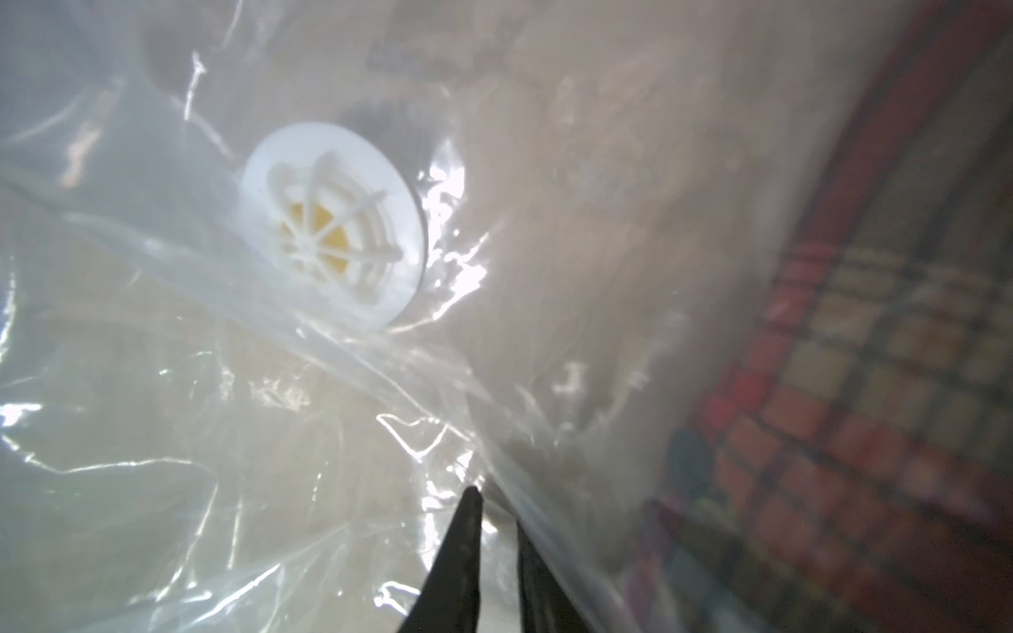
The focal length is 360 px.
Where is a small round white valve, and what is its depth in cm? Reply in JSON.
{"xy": [328, 190], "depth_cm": 8.6}
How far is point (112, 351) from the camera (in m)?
0.11
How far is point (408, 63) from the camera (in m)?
0.08
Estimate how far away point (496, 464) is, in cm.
9.6
